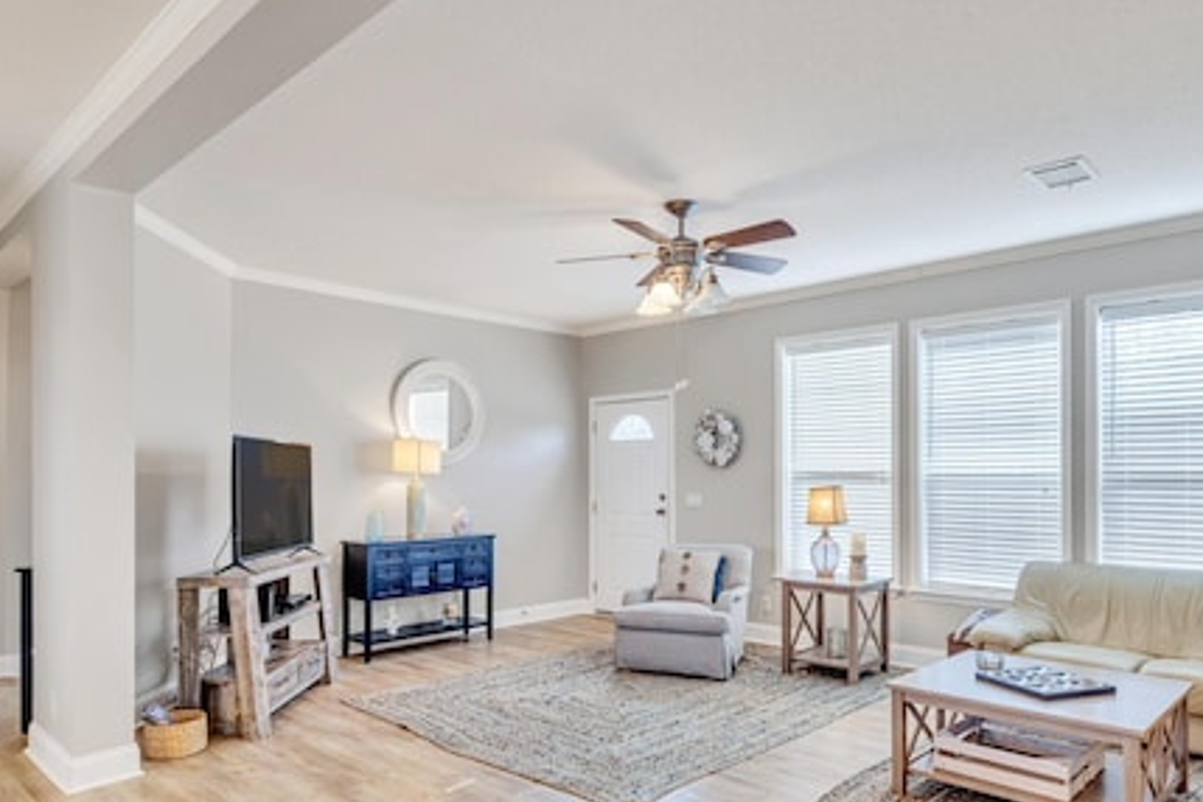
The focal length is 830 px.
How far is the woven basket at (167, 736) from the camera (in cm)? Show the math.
Edges: (136, 733), (208, 733)
Actual span ~ 32.4 cm
Apparent span = 208 - 136 = 72 px
Distance from the camera = focal length * actual span / apparent span = 830 * 32.4 / 72 = 373.5 cm
